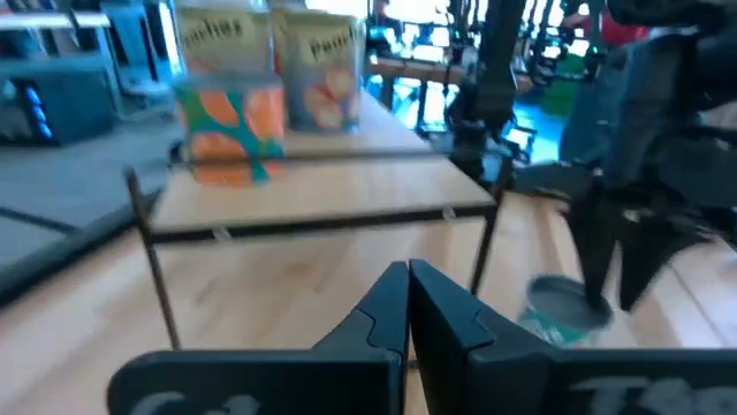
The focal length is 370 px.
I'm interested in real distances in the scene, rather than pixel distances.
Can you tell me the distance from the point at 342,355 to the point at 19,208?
265.5 cm

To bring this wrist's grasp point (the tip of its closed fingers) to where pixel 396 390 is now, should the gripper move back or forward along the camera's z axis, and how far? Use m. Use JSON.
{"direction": "back", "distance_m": 0.072}

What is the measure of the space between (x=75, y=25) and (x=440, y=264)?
3739 mm

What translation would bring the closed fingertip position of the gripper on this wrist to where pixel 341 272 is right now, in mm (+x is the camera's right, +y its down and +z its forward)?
(-43, 46, 289)

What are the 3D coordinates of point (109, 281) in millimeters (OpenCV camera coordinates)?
(-256, 69, 360)

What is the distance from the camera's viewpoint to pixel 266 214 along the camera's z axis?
0.207 m

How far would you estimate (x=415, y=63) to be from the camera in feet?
6.474

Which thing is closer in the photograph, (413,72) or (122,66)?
(413,72)

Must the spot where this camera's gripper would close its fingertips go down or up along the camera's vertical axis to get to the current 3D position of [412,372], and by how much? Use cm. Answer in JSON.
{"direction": "down", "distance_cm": 10.9}

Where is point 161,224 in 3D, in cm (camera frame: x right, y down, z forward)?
(-10.8, 0.7, 19.1)

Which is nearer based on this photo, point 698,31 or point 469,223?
point 698,31

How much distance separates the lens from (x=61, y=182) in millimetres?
2214

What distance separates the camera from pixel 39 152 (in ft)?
8.494

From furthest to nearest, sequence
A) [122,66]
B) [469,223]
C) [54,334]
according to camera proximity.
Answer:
1. [122,66]
2. [469,223]
3. [54,334]

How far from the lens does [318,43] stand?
0.967 feet

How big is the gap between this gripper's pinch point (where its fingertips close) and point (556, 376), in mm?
74

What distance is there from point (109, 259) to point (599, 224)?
0.464m

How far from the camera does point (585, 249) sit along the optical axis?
298 millimetres

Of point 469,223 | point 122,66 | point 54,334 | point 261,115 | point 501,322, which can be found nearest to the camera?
point 501,322

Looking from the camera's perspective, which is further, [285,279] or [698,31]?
[285,279]

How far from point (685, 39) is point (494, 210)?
0.177m

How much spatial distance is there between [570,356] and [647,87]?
309 millimetres

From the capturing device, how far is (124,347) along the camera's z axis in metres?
0.297

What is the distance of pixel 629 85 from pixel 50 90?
342.3cm

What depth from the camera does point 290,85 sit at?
31.8cm

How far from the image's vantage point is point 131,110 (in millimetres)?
3459

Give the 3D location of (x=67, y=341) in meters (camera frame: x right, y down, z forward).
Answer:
(-0.246, 0.105, 0.297)
